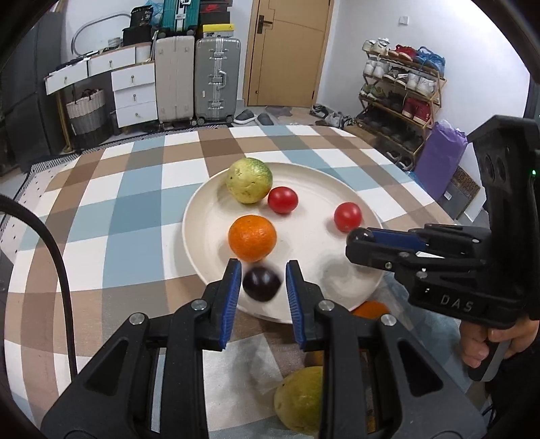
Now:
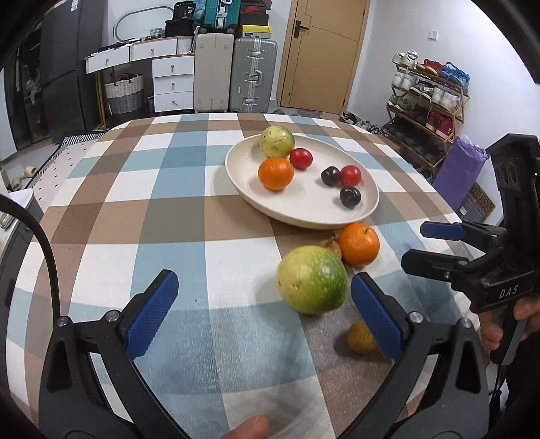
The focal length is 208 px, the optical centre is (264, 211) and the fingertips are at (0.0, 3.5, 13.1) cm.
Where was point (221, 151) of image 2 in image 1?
[179, 195]
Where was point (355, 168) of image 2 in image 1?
[353, 206]
